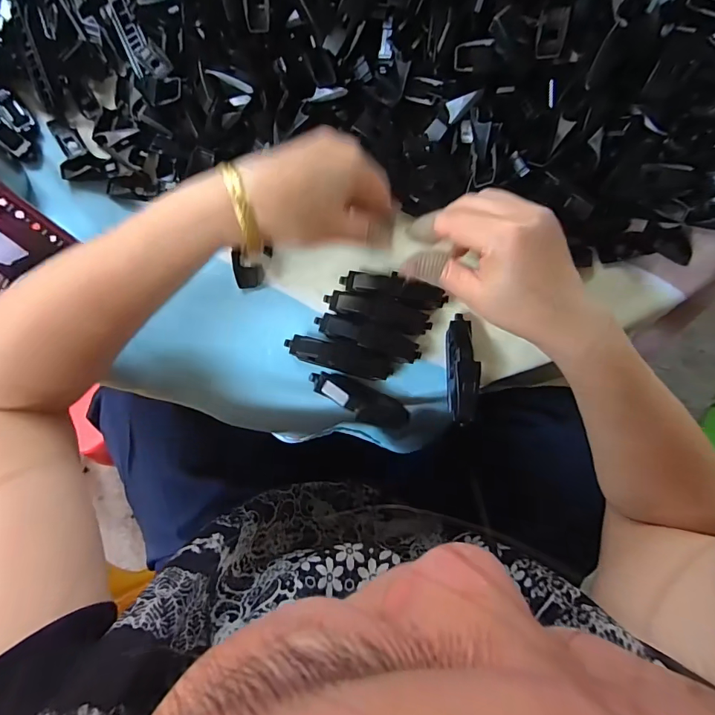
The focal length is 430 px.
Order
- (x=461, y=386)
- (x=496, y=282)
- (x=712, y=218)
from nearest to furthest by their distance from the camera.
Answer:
(x=496, y=282) → (x=461, y=386) → (x=712, y=218)

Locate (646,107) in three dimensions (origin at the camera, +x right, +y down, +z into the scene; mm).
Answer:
(220, -192, 338)

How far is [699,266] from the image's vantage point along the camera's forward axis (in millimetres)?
346

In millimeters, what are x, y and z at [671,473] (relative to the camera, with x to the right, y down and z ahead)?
(200, 75, 284)

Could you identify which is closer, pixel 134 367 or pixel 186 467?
pixel 134 367

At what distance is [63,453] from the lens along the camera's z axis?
265mm

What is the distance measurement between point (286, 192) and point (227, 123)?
14.7 cm

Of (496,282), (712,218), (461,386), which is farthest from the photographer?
(712,218)

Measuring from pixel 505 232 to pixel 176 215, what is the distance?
18.3cm

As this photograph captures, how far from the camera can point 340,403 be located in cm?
30.1

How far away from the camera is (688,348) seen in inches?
48.59

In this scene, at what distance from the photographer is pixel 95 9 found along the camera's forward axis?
0.341 metres

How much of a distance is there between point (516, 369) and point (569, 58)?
0.215 m

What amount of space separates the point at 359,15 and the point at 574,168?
19.5 centimetres

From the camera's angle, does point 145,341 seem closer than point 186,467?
Yes

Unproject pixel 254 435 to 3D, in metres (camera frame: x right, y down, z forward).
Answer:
(-0.112, 0.083, 0.449)

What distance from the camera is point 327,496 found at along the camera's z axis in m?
0.435

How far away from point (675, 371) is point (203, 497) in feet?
4.149

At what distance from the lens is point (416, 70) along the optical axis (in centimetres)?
32.3

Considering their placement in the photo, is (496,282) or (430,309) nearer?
(496,282)

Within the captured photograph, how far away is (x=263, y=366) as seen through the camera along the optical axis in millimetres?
319

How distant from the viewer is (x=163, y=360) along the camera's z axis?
1.023 feet

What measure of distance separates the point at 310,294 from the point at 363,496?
25.0 centimetres
